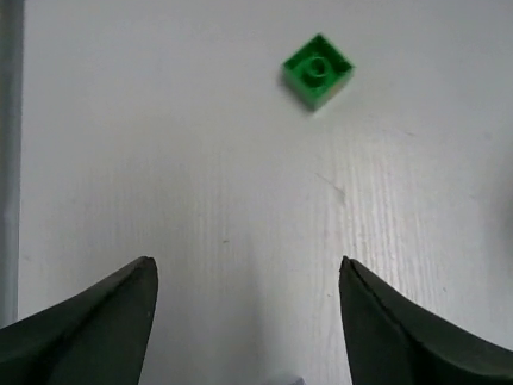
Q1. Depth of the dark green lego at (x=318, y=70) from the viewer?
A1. 29.3 cm.

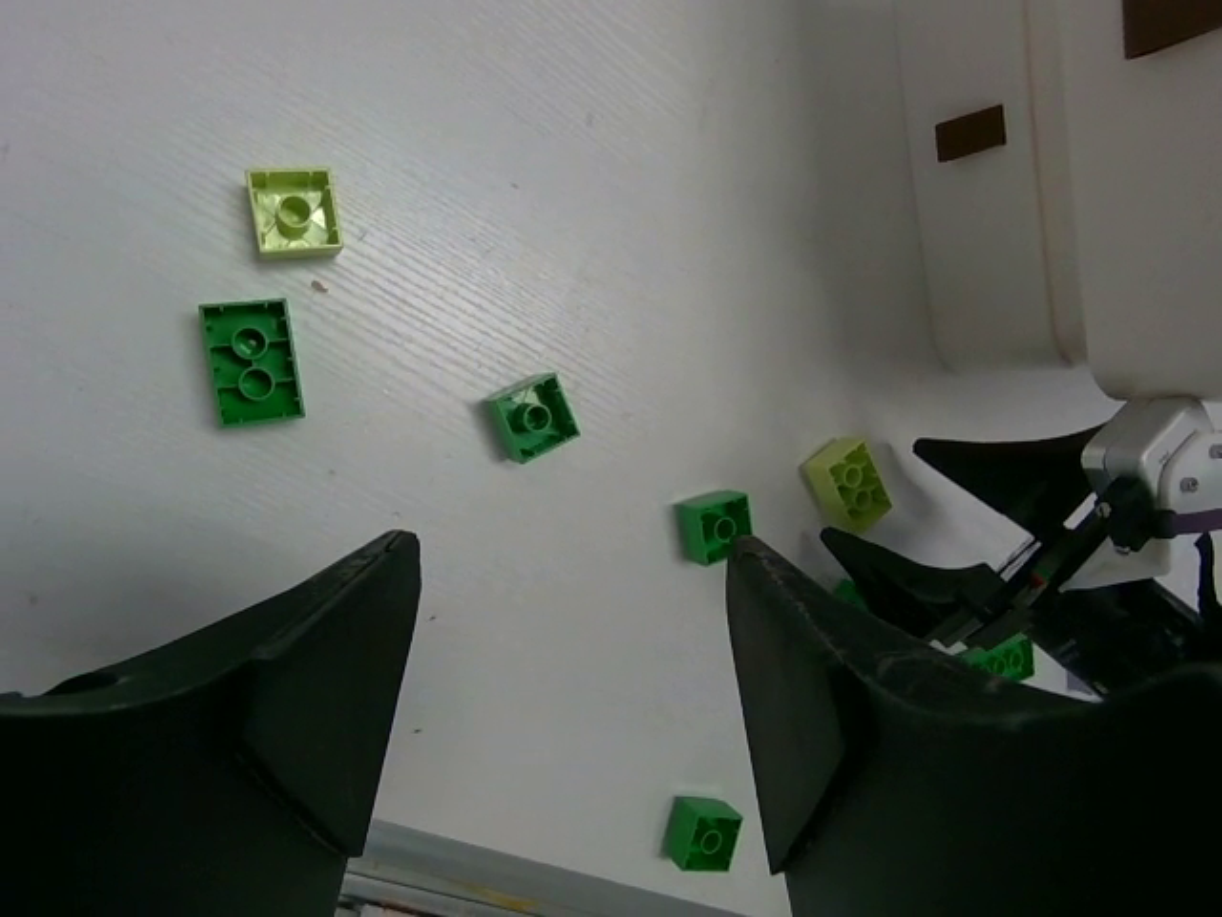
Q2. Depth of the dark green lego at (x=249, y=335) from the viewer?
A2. 29.4 cm.

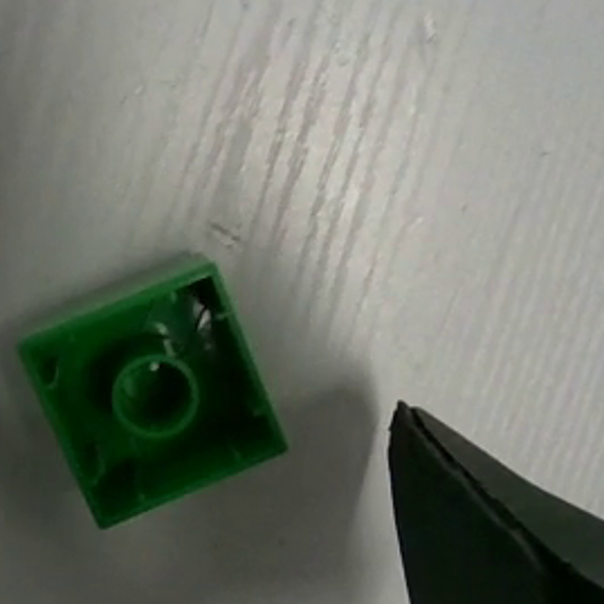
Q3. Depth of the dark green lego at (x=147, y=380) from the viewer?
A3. 13.4 cm.

